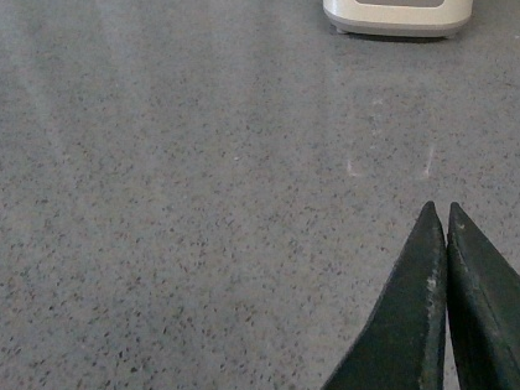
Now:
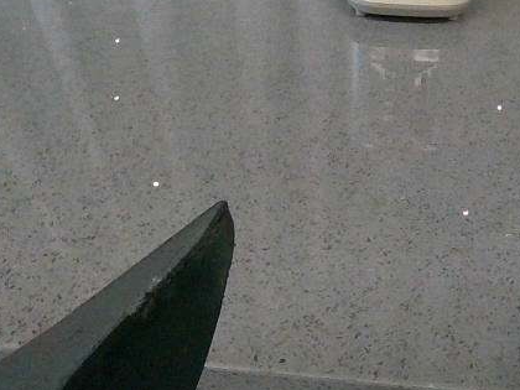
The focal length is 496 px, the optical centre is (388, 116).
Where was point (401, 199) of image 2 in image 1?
hidden
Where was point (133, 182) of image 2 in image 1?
[35, 291]
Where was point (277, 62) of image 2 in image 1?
[240, 99]
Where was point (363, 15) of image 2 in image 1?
[345, 33]
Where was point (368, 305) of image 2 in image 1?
out of view
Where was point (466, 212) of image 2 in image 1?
hidden
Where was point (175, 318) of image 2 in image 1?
on the gripper
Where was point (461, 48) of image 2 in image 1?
[458, 77]
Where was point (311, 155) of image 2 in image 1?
[268, 243]
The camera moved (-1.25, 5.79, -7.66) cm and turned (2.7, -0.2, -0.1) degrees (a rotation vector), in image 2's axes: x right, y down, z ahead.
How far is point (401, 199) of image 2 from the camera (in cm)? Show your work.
In image 1: hidden, so can't triangulate
Estimated depth: about 31.8 cm
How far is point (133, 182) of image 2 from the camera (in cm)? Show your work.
In image 1: (35, 291)
Lens distortion: small
With the camera's turn undone = (35, 291) rotated by (-2.7, 0.2, 0.1) degrees = (31, 317)
Parallax in y = 317 - 182 = 135 px
Pixels from centre = 317 - 116 = 201 px
Depth = (focal length * move down - pixels from centre * move ahead) / parallax = (496 * 5.79 - 201 * (-7.66)) / 135 = (2871.84 - (-1539.66)) / 135 = 4411.5 / 135 = 32.7 cm
